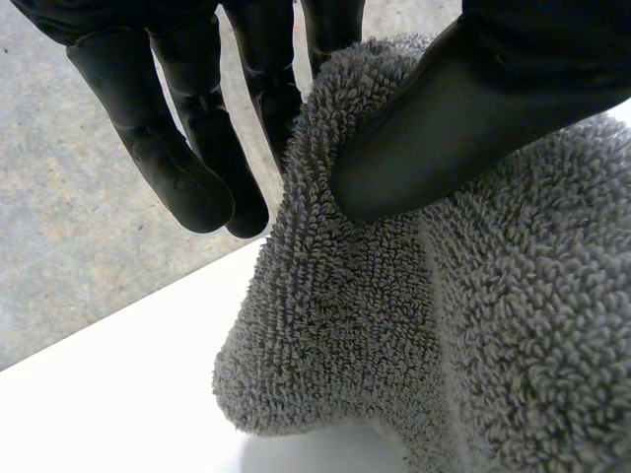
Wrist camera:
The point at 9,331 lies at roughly 0.536 metres from the camera.
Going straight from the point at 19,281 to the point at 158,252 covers 0.184 metres.
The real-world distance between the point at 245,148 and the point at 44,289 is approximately 0.360 metres.
